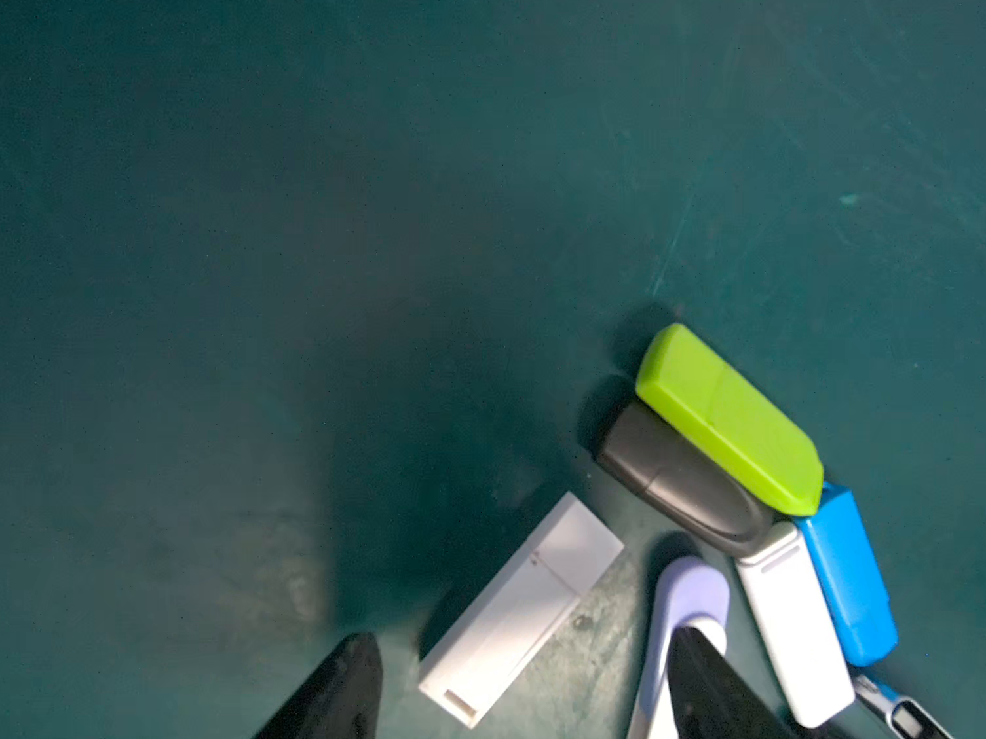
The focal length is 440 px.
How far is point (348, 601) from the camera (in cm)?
10.3
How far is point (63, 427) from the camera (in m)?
0.088
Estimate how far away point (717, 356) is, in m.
0.104
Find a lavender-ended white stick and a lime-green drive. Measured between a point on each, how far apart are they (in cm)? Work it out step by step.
Lavender-ended white stick: pixel (687, 594), depth ≈ 11.2 cm
Lime-green drive: pixel (730, 417), depth ≈ 10.2 cm
Difference in the image plane ≈ 4.3 cm
Depth difference = 11.2 - 10.2 = 1.0 cm
Distance = √(difference in the image plane² + depth difference²) = √(4.3² + 1.0²) = 4.4 cm
